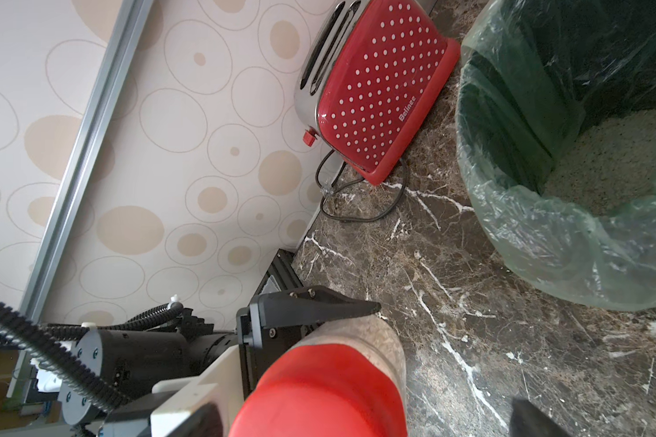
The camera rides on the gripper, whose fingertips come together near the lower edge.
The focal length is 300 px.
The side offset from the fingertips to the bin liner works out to 188 millimetres right.
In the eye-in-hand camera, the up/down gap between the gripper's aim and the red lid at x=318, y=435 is 14 millimetres down.
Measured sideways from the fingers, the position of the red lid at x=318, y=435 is 17 millimetres left.
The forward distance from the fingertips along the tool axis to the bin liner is 250 millimetres.
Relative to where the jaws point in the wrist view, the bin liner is 115 millimetres up.
